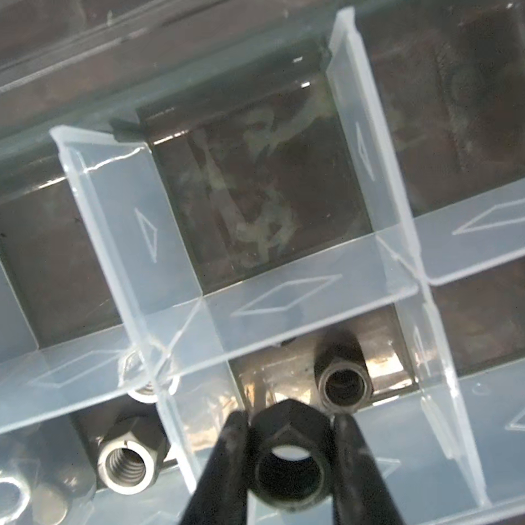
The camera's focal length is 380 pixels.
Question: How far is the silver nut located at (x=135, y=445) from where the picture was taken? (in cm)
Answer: The depth is 15.0 cm.

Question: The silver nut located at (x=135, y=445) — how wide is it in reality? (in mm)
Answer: I'd say 25 mm.

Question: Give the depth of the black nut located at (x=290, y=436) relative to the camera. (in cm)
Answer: The depth is 8.5 cm.

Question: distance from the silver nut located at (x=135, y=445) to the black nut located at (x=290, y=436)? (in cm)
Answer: 9.8 cm or so.

